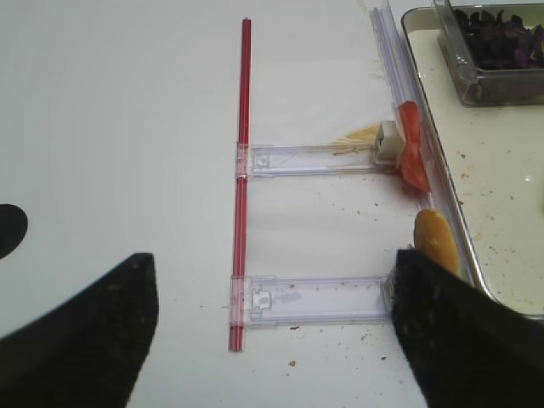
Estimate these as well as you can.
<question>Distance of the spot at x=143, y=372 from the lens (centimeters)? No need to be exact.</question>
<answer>~31 centimeters</answer>
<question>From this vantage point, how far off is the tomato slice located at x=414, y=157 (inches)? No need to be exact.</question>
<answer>~14 inches</answer>
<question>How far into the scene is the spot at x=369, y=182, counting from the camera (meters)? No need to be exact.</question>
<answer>~0.39 meters</answer>
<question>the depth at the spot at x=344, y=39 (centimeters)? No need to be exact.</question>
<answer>~51 centimeters</answer>
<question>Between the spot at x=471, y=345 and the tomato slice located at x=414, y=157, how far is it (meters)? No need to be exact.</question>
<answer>~0.29 meters</answer>
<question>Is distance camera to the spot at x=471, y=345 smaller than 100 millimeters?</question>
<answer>Yes</answer>
